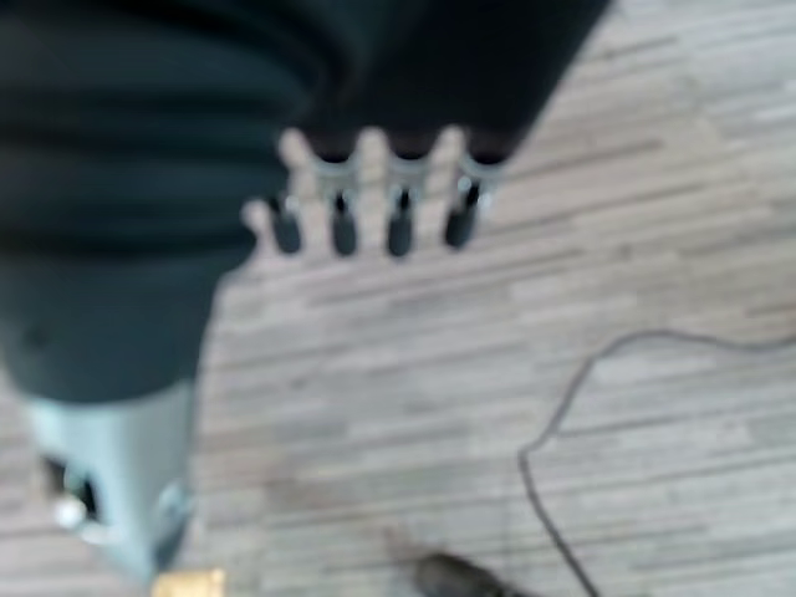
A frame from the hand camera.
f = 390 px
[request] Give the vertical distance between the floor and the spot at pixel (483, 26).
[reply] ~22.9 inches.
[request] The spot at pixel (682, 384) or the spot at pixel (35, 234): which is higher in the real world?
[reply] The spot at pixel (35, 234).
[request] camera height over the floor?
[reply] ~24.7 inches.
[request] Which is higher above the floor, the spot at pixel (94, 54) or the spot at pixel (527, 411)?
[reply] The spot at pixel (94, 54).
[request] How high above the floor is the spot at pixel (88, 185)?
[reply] ~22.9 inches.
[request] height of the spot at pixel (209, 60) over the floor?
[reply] ~23.5 inches.
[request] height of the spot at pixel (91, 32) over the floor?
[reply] ~23.8 inches.
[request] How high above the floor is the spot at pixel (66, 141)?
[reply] ~23.2 inches.
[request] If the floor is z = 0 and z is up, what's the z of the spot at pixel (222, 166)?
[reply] ~22.9 inches.
